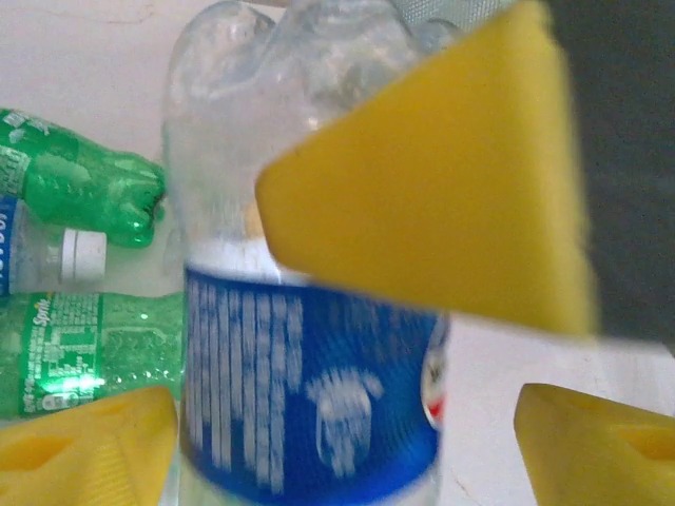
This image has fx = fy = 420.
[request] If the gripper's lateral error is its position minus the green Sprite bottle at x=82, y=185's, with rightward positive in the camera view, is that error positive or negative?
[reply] positive
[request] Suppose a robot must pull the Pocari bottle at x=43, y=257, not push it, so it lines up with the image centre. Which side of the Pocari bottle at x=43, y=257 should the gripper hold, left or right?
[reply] right
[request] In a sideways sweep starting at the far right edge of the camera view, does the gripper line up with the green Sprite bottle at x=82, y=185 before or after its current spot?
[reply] after
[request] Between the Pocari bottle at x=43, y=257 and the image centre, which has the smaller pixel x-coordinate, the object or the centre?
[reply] the object
